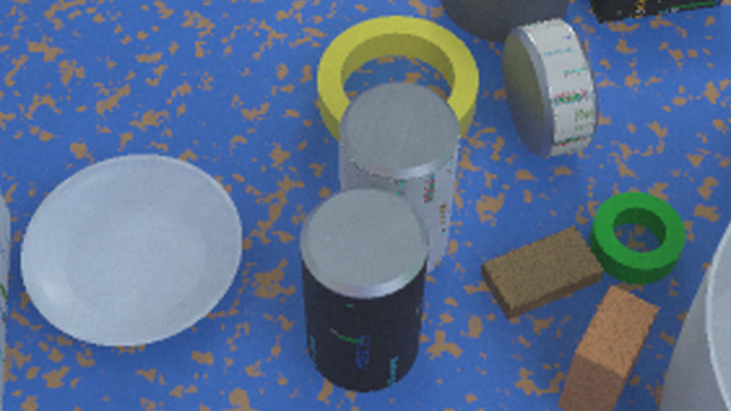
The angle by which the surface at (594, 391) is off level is 90 deg.
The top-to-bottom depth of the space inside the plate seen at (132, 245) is 1.4 centimetres.
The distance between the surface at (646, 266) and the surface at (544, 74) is 12.9 centimetres.
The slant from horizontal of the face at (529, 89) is 89 deg.
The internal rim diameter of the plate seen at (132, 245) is 12.9 centimetres.
